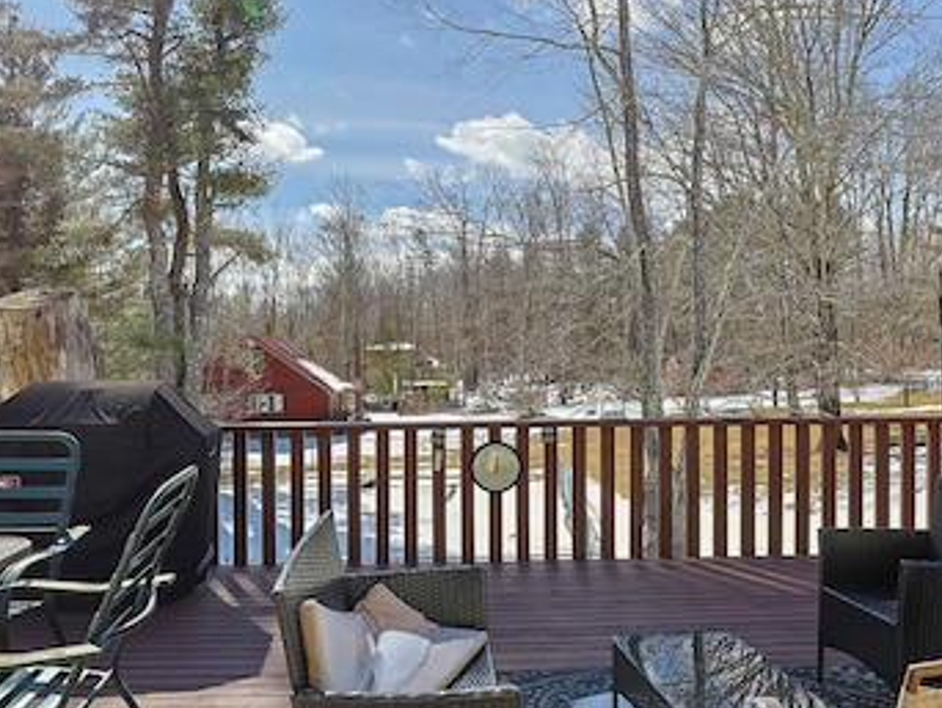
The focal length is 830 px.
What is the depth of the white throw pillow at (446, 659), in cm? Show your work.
Edge pixels: (404, 691), (485, 632)
Actual span ≈ 28.1 cm
Span in the image = sqrt((485 - 404)^2 + (691 - 632)^2) = 100 px
Distance = focal length * actual span / span in the image = 830 * 28.1 / 100 = 233.2 cm
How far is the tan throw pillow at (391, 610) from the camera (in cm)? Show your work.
Edge pixels: (369, 588), (429, 634)
Actual span ≈ 23.5 cm
Span in the image = sqrt((429 - 369)^2 + (634 - 588)^2) = 76 px
Distance = focal length * actual span / span in the image = 830 * 23.5 / 76 = 256.6 cm
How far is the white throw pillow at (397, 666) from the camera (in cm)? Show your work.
Edge pixels: (400, 629), (400, 695)
Actual span ≈ 17.7 cm
Span in the image = 695 - 629 = 66 px
Distance = focal length * actual span / span in the image = 830 * 17.7 / 66 = 222.6 cm
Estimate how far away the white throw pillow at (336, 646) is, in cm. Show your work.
Edge pixels: (336, 609), (337, 694)
Actual span ≈ 20.2 cm
Span in the image = sqrt((337 - 336)^2 + (694 - 609)^2) = 85 px
Distance = focal length * actual span / span in the image = 830 * 20.2 / 85 = 197.2 cm
